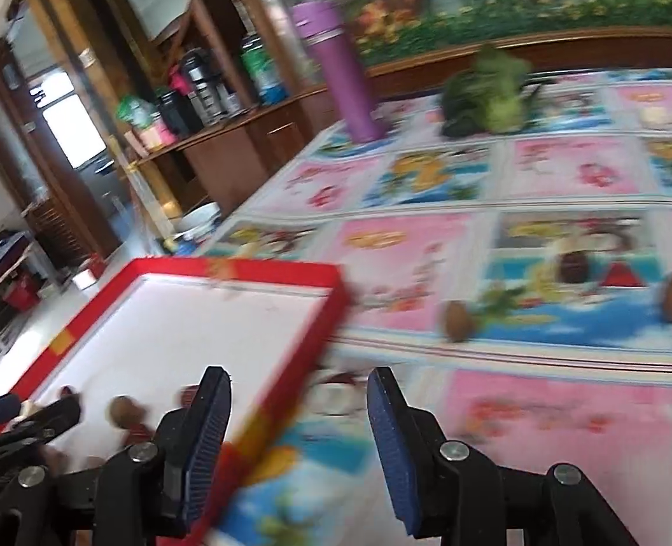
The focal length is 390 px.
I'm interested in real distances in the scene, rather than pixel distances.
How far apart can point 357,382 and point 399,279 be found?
0.292ft

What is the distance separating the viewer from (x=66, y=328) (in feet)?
1.049

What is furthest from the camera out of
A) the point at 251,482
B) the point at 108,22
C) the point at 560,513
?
the point at 108,22

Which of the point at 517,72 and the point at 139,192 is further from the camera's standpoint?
the point at 139,192

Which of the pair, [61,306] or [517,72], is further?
[61,306]

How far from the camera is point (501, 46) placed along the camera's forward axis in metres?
1.014

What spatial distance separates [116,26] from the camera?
1655mm

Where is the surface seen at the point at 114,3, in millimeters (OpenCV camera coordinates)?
(-1229, -1575, 1596)

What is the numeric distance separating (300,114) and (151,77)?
1.110 metres

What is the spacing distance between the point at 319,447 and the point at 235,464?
0.044 meters

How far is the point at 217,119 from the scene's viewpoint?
1.657m

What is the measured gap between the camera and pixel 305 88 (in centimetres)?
145.4

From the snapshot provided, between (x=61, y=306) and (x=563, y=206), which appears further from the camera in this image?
(x=61, y=306)

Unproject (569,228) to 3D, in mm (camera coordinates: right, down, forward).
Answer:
(169, -31, 245)

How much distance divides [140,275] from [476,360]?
0.353 meters

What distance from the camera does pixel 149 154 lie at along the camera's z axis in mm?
1835

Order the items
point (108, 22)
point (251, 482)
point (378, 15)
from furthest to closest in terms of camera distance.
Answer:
point (108, 22)
point (378, 15)
point (251, 482)

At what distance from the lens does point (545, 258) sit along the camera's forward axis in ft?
0.767

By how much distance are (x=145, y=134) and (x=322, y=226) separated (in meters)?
1.831

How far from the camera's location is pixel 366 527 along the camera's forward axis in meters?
0.143

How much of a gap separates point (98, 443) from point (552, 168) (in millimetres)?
434

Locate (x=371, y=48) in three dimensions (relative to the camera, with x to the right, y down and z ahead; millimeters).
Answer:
(144, -811, 1256)

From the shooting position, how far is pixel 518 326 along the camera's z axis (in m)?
0.202
